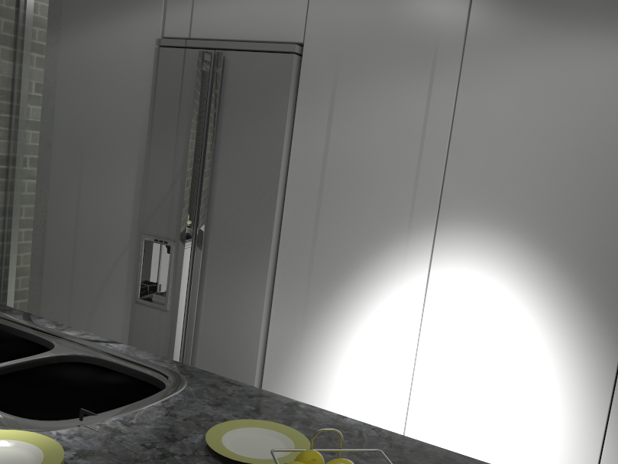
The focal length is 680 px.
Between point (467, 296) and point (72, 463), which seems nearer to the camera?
point (72, 463)

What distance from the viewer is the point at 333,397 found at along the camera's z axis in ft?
9.07

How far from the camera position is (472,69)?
8.02 ft

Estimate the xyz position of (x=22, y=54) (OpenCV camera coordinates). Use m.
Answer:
(-1.90, -1.18, 4.58)

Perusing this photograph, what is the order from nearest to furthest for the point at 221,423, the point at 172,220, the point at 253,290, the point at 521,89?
the point at 221,423
the point at 521,89
the point at 253,290
the point at 172,220

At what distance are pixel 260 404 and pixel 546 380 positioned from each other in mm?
1200

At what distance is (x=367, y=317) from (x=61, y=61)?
2.06 metres

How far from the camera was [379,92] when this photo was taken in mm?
2625

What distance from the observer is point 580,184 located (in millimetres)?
2275

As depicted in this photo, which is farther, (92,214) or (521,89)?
(92,214)

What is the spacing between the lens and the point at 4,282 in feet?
15.6

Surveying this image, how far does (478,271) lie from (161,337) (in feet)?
5.00

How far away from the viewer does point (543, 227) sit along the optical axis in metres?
2.34

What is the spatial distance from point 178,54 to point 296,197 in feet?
2.84

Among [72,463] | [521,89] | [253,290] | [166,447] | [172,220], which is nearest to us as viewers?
[72,463]

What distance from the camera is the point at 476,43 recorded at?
2435 mm

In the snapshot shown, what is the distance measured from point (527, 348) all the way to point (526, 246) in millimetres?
363

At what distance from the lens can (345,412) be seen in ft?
8.99

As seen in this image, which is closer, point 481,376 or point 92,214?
point 481,376

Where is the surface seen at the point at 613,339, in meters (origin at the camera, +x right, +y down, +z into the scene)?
(1.02, 0.36, 2.24)

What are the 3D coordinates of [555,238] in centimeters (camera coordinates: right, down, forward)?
(85, 2, 232)

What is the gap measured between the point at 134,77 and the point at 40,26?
1665 millimetres

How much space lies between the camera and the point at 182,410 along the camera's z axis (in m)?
1.52
